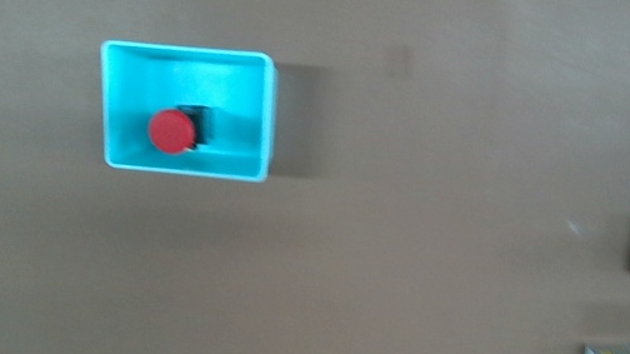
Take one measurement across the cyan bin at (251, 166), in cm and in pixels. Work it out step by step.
Real span ≈ 15.3 cm
Edge pixels: (103, 104), (275, 118)
Span in pixels = sqrt((275 - 103)^2 + (118 - 104)^2) = 173 px
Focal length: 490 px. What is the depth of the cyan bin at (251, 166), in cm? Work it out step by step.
Distance = focal length * real span / span in pixels = 490 * 15.3 / 173 = 43.3 cm
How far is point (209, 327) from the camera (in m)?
0.55
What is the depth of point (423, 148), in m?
0.48
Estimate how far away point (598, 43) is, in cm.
44.8
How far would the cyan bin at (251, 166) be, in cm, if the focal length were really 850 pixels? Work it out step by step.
Distance = focal length * real span / span in pixels = 850 * 15.3 / 173 = 75.2 cm
